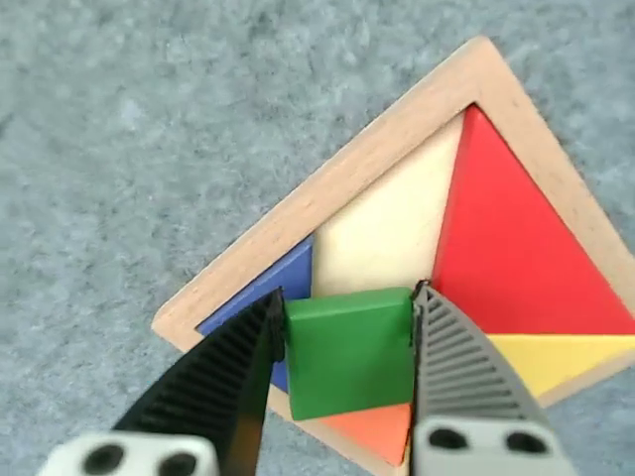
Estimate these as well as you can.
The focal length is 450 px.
Prompt: Going by depth from the camera, is the orange triangle near (378, 428) the nearer one relative to the big red triangle near (506, 238)?
Response: no

Prompt: Guess how far the surface at (597, 245) is from the lens.
Response: 0.125 meters

Prompt: the depth at the yellow triangle near (556, 353)?
Response: 0.145 meters

Prompt: Looking at this photo, what's the depth of the green square near (346, 357)?
Response: 0.129 meters

Prompt: in the picture how much farther away the surface at (115, 308) is than the surface at (261, 141)
Response: 0.028 meters

Prompt: What's the distance to the surface at (518, 330) from the camera position?
Response: 0.140 meters

Prompt: As seen in the photo, which lies farther from the camera: the surface at (508, 370) or the surface at (150, 189)?
Response: the surface at (150, 189)

